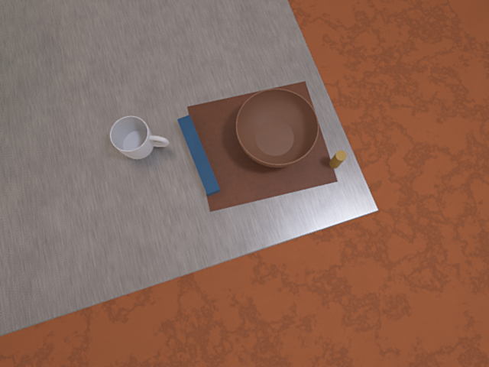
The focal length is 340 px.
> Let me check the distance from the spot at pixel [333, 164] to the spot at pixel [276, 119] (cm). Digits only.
16.3
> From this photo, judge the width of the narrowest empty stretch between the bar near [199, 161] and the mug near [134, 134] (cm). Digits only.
3.4
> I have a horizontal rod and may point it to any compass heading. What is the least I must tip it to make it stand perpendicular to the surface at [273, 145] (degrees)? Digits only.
90
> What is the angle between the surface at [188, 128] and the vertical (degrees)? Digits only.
90
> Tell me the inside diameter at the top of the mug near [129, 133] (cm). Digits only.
7.6
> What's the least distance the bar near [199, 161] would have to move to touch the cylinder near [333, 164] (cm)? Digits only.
24.8
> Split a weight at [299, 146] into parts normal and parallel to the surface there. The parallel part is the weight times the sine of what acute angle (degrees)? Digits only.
39
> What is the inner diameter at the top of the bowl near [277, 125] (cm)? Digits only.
16.7
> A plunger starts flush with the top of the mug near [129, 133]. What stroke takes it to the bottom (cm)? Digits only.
6.0
